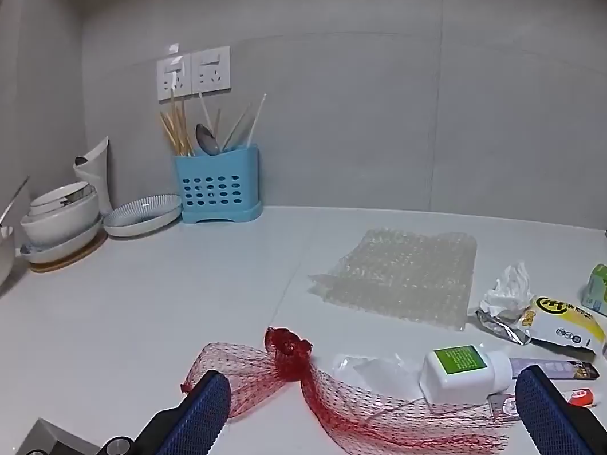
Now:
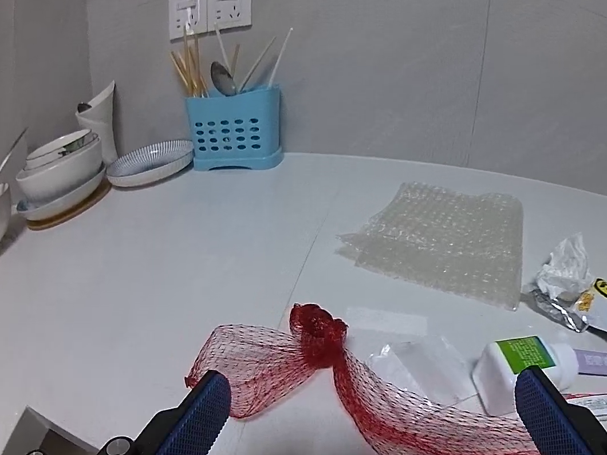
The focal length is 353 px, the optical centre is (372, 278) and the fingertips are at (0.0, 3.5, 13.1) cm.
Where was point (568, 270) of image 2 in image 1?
[511, 292]
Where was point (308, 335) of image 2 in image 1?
[280, 354]
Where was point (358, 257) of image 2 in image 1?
[326, 294]
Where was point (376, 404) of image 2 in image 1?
[338, 405]
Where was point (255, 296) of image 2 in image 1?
[237, 326]
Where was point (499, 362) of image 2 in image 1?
[436, 366]
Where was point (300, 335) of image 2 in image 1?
[274, 353]
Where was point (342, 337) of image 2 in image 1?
[308, 354]
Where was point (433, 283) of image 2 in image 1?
[390, 312]
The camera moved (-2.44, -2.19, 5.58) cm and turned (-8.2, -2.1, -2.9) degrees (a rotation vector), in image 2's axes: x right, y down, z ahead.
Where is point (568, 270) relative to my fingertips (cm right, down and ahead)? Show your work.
Match in image 1: (511, 292)
Lens distortion: too large to triangulate
Depth by eye ≈ 30.1 cm
Right of the camera ≈ 18.9 cm
Down from the camera ≈ -0.8 cm
From the fingertips = (right, down, depth) - fingertips = (18.9, -0.8, 30.1) - (0.0, 3.5, 13.1) = (18.9, -4.3, 17.0) cm
Between the fingers? no
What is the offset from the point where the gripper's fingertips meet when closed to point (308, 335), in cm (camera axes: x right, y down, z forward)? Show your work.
Match in image 1: (280, 354)
Lens distortion: small
With the camera's turn undone = (280, 354) rotated by (8.2, 2.1, 2.9) degrees = (293, 298)
Parallax in y = 298 - 335 = -37 px
Pixels from centre = 298 - 278 = 20 px
Depth = (focal length · move down - pixels from centre · move ahead) / parallax = (353 · (-2.19) - 20 · 5.58) / (-37) = (-773.07 - 111.6) / (-37) = -884.67 / (-37) = 23.9 cm
Right of the camera = (x - centre x) · depth / focal length = (308 - 372) · 23.9 / 353 = -4.3 cm
Down from the camera = (y - centre y) · depth / focal length = (335 - 278) · 23.9 / 353 = 3.9 cm
From the fingertips = (right, down, depth) - fingertips = (-4.3, 3.9, 23.9) - (0.0, 3.5, 13.1) = (-4.3, 0.4, 10.8) cm
Between the fingers? no
